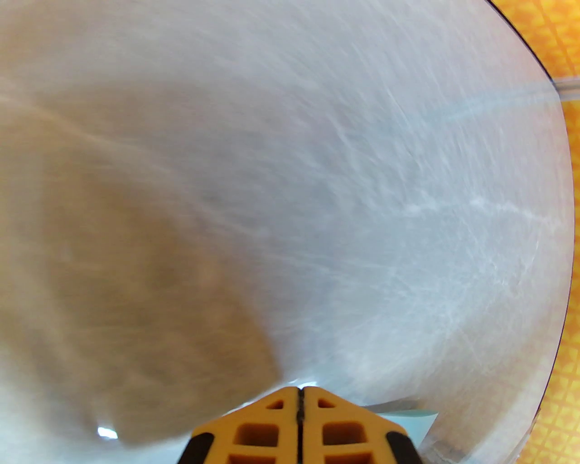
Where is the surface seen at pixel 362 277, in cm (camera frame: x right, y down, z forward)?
(2.7, 1.3, 11.2)

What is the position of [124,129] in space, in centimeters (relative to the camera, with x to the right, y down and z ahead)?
(-4.7, -3.2, 7.1)

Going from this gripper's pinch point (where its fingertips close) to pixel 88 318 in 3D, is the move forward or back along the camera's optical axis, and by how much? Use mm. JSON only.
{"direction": "back", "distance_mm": 22}

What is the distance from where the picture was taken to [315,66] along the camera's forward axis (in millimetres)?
97

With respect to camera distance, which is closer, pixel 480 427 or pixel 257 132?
pixel 257 132

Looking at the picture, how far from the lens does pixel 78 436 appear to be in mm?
65

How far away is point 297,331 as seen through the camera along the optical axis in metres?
0.10

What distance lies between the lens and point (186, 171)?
81 millimetres

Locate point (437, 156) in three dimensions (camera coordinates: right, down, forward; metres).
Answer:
(0.070, -0.041, 0.129)

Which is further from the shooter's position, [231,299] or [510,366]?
[510,366]

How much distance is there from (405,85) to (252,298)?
0.11m

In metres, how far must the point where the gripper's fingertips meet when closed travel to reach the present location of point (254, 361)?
0.01

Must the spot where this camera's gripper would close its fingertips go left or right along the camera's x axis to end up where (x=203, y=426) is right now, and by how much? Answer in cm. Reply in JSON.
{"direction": "left", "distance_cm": 1.7}

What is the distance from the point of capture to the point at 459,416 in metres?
0.17

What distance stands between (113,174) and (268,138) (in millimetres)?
48

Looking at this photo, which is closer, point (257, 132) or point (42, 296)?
point (42, 296)

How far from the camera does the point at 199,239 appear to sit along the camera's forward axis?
8.4cm

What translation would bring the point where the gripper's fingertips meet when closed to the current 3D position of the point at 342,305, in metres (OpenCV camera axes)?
(0.024, -0.023, 0.017)

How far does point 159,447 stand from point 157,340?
0.144ft

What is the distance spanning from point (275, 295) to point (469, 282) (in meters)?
0.12

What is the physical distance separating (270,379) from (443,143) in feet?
0.43

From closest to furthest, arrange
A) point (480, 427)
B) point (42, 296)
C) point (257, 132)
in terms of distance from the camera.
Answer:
point (42, 296) → point (257, 132) → point (480, 427)

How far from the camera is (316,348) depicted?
105 mm

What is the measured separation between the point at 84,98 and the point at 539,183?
34.5 cm

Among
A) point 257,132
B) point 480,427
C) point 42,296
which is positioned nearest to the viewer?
point 42,296

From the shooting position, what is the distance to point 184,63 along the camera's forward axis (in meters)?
0.08

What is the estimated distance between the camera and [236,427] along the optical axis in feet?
0.21
